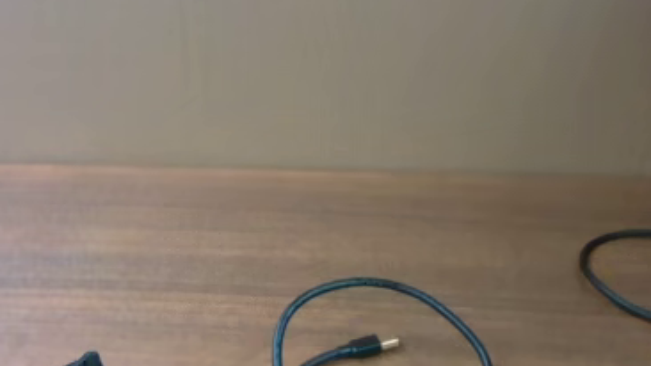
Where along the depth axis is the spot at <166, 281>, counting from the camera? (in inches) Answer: 18.0 inches or so.
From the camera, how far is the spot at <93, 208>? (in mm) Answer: Approximately 571 millimeters.
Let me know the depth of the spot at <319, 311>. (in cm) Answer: About 41.3 centimeters.
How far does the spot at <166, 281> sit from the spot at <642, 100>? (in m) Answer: The distance is about 0.488 meters.
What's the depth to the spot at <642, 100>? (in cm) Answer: Looks like 56.3 centimeters.
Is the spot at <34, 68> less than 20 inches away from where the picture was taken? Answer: no
